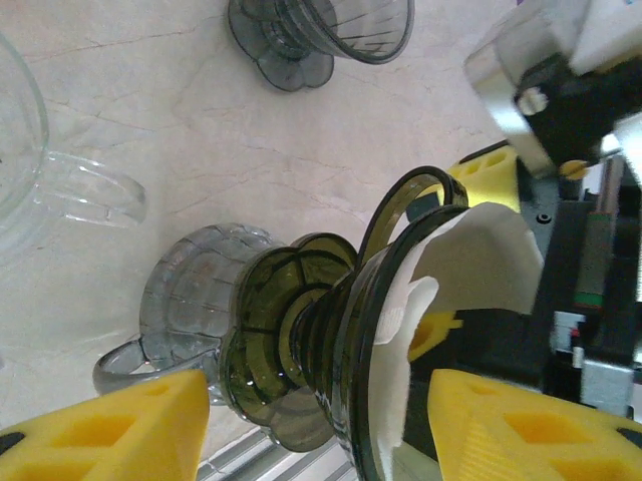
**Question:** A rope from the camera is just long enough to reach the smoky grey spare dripper near <321, 30>. Would it reach the white paper coffee filter near <470, 265> too?
**Answer:** Yes.

**Question:** Ranked by vertical place in the image, with rank 1 nearest the top edge, which of the white paper coffee filter near <470, 265> or the smoky grey spare dripper near <321, 30> has the higher-numbered rank?
**Answer:** The white paper coffee filter.

**Question:** If the smoky grey spare dripper near <321, 30> and the white paper coffee filter near <470, 265> were packed in a box in reverse order from how the photo shows them, which side would the smoky grey spare dripper near <321, 30> be on, left or right?
**Answer:** Right.

**Question:** After rotating the frame by 180°, which direction from the white paper coffee filter near <470, 265>, left or right, would you look to find the dark olive translucent plastic dripper near <301, 342>?
**Answer:** Right.

**Question:** Reading the image from its top edge downward, does the white paper coffee filter near <470, 265> come after the smoky grey spare dripper near <321, 30>?
**Answer:** Yes.

